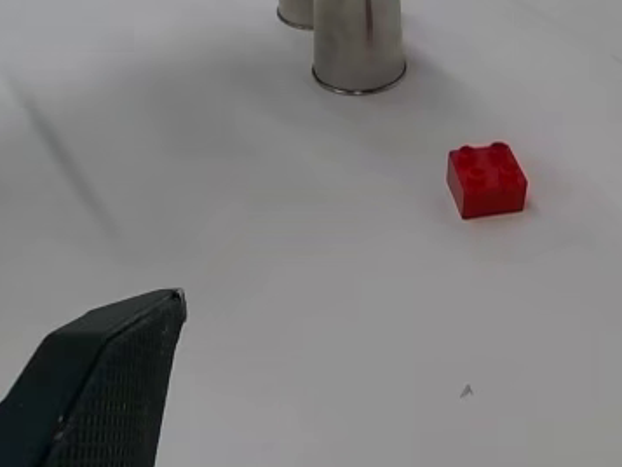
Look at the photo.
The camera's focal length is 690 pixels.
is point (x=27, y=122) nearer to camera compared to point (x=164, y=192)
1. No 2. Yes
1
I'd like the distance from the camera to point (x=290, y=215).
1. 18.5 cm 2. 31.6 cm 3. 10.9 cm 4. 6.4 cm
2
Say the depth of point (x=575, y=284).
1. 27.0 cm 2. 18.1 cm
1
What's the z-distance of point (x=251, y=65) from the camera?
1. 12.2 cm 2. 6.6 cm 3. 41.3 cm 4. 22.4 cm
3
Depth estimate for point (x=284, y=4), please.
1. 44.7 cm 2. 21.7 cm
1
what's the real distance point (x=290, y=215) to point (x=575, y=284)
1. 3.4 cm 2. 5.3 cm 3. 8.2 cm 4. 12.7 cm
4
